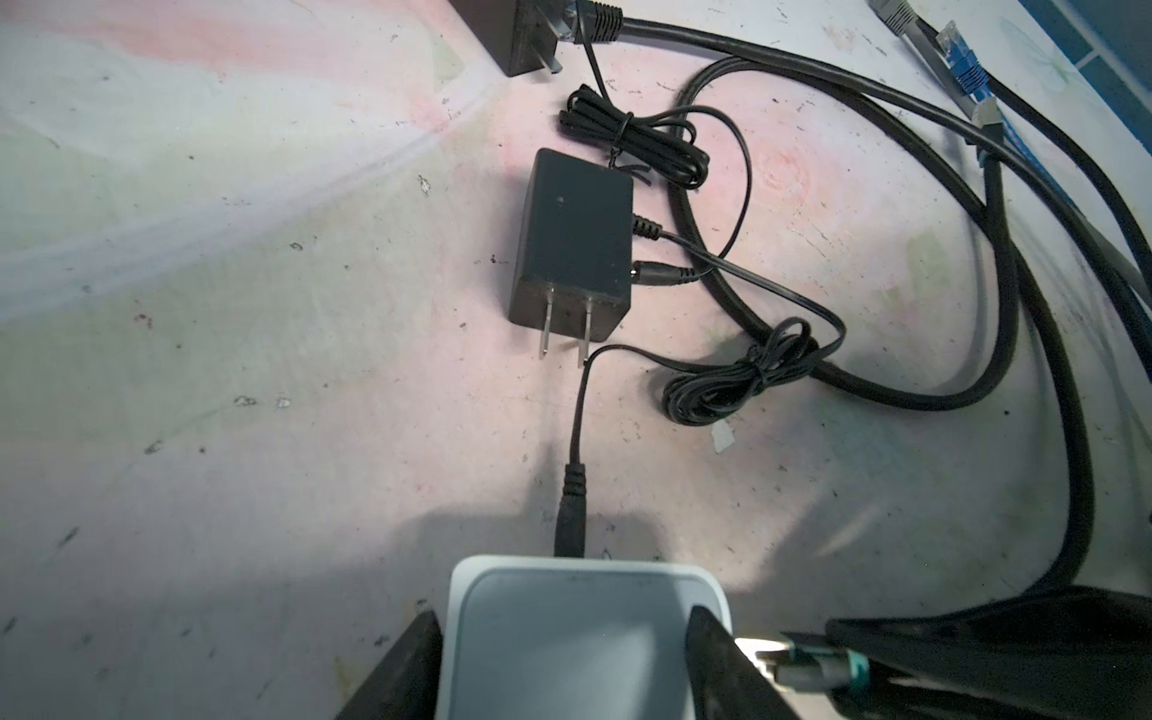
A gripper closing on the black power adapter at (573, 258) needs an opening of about 1.4 inches.
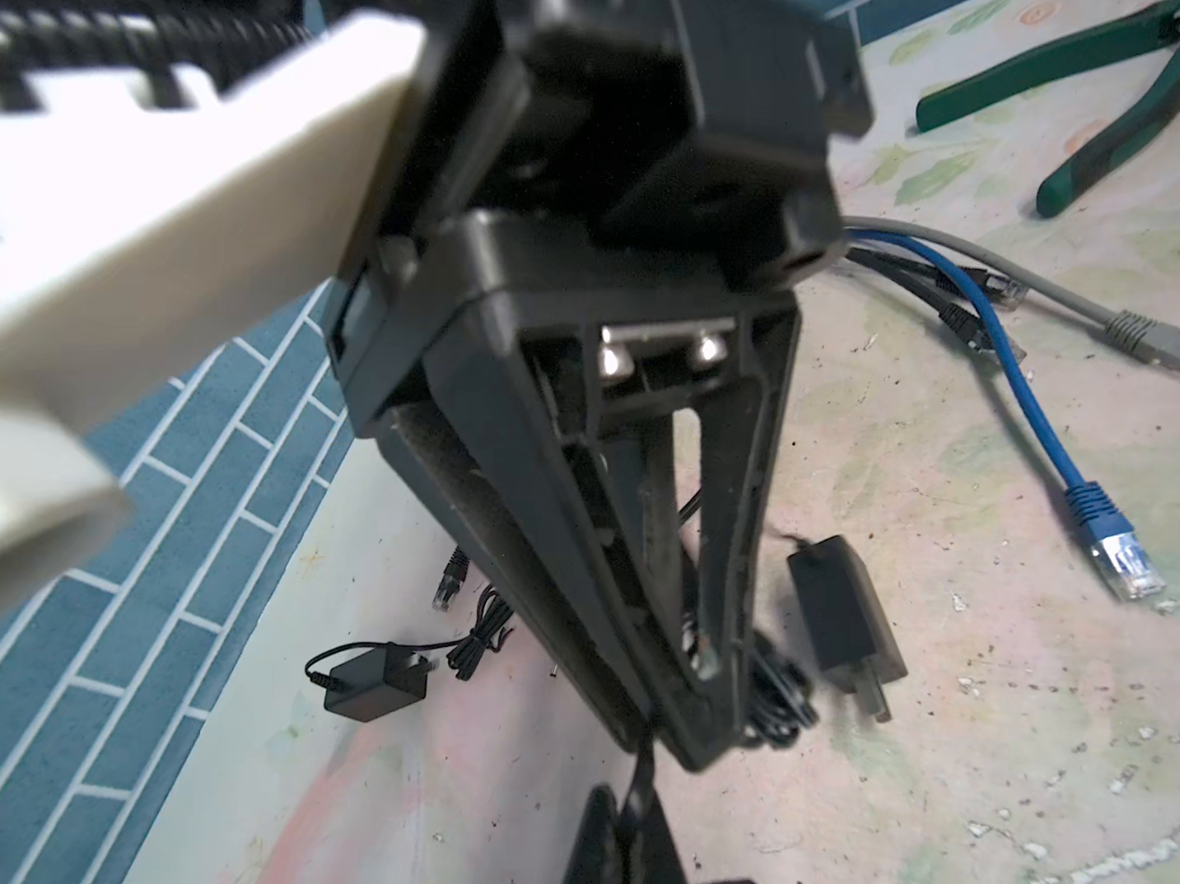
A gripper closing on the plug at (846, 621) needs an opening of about 1.2 inches.
